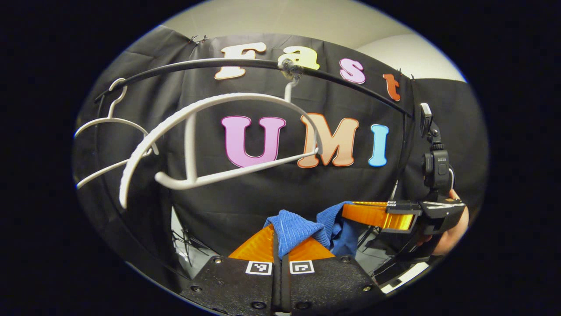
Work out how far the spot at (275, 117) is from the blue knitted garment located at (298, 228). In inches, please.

25 in.

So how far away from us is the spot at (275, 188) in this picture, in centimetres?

67 cm.

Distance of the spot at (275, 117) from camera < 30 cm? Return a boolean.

False

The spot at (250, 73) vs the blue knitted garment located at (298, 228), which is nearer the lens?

The blue knitted garment located at (298, 228).

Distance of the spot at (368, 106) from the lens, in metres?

0.67 m.

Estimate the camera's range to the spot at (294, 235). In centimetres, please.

10 cm.

